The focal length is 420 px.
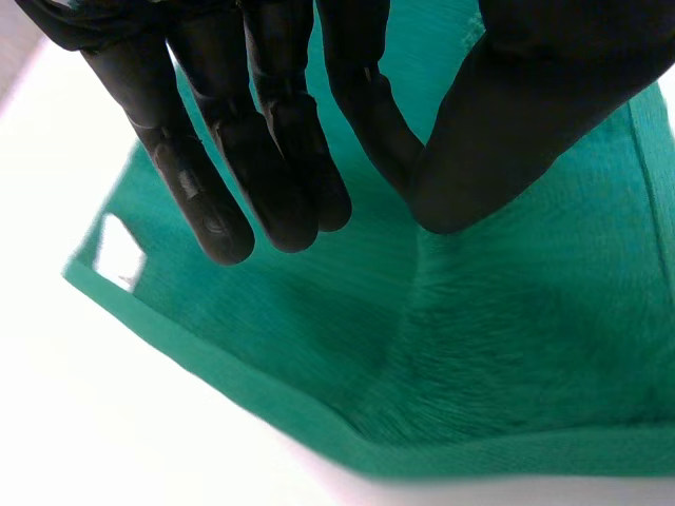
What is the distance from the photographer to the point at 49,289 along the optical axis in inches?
12.95

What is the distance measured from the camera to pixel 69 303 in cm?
31.3

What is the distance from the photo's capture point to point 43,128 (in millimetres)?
471

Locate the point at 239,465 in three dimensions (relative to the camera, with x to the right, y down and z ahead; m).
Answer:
(-0.055, 0.116, 0.229)

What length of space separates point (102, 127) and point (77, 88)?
0.118 m

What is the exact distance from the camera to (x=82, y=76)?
18.26 inches

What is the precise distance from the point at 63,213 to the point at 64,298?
0.093 m

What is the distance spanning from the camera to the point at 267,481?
22.1 cm

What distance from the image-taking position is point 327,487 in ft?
0.689

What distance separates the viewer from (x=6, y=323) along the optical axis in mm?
337

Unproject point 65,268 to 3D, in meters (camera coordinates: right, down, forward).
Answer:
(-0.217, 0.009, 0.327)

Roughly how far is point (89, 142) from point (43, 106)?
0.578 ft

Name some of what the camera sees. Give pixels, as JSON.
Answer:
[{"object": "label", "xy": [119, 251]}, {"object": "cloth", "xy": [506, 348]}]

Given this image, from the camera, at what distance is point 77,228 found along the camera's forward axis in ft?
1.123
